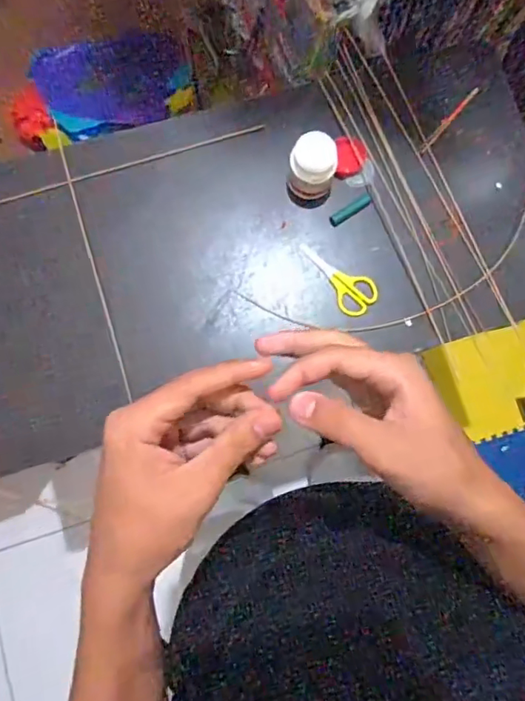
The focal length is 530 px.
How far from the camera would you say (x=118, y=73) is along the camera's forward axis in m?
1.323

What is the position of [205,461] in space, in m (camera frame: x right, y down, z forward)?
(-0.033, 0.063, 0.308)

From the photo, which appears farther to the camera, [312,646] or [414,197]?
[414,197]

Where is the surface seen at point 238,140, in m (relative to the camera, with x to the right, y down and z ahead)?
(-0.033, -0.286, 0.701)

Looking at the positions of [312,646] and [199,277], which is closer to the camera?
[312,646]

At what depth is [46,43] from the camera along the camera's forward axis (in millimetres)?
1387

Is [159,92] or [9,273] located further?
[159,92]

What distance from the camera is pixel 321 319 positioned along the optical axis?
0.683m

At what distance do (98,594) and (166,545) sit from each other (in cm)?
4.5

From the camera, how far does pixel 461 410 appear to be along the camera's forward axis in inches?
55.42

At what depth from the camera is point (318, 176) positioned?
643 millimetres

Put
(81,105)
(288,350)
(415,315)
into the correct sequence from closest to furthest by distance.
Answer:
(288,350), (415,315), (81,105)

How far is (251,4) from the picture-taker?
3.465 feet

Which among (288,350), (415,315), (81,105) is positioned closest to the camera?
(288,350)

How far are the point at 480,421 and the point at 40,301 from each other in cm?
121.0

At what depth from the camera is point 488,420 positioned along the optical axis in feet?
4.801

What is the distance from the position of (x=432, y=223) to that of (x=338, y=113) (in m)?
0.198

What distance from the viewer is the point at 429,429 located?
306 millimetres

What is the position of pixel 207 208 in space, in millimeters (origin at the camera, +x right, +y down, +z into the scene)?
(-74, -194, 707)

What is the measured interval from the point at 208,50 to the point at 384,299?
1013mm

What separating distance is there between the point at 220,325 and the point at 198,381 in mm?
390

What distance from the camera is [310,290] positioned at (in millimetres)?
688

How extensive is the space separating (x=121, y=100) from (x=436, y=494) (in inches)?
52.73
